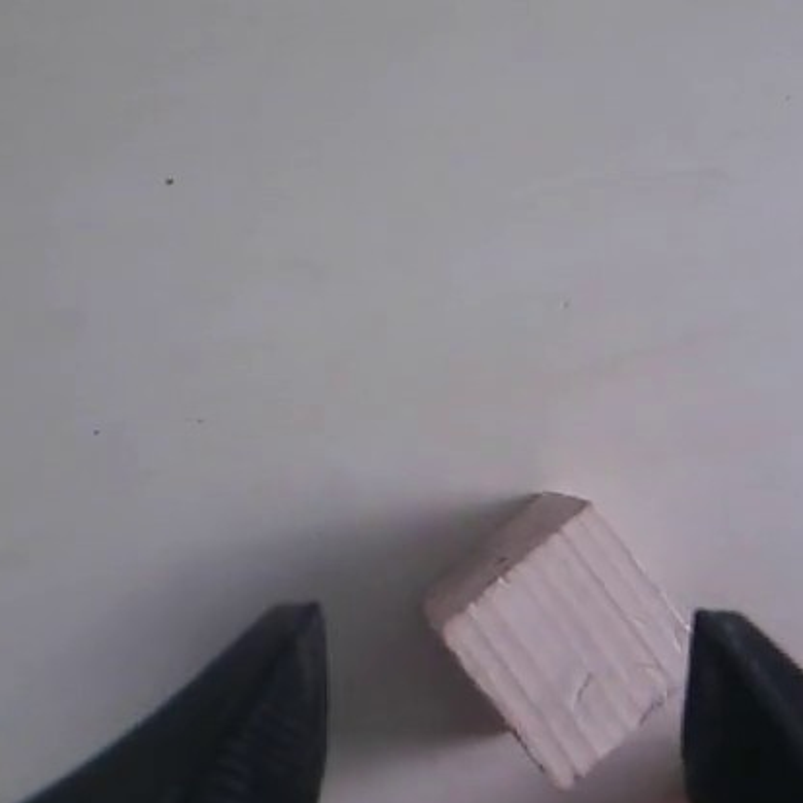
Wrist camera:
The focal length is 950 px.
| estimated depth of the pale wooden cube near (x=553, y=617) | 23.0 cm |
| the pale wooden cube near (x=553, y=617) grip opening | 4.8 cm |
